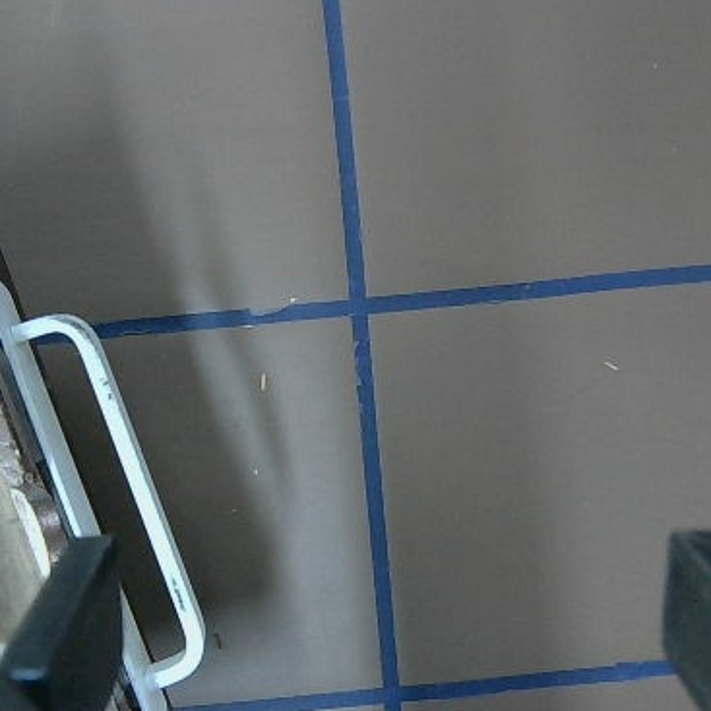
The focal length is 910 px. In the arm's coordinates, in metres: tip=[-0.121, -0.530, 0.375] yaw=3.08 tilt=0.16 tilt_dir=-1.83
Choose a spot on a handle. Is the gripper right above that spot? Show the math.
Handle: at (148, 677)
Going straight down, the gripper lands at: (340, 370)
Offset right in the image ≈ -0.089 m
Offset up in the image ≈ -0.120 m
Image right, in the arm's axes = (cos(yaw), sin(yaw)) = (cos(3.08), sin(3.08)) = (-0.998, 0.062)
Image up, in the arm's axes = (-sin(yaw), cos(yaw)) = (-0.062, -0.998)
Move = offset right × image right + offset up × image up = -0.089 × (-0.998, 0.062) + (-0.120) × (-0.062, -0.998) = (0.096, 0.114) m
Target = tip + move = (-0.121, -0.530) + (0.096, 0.114) = (-0.025, -0.416) m
Length of the move = √(0.096² + 0.114²) = 0.149 m
Lined up (within 0.02 m)? 0.149 ≥ 0.02, so no
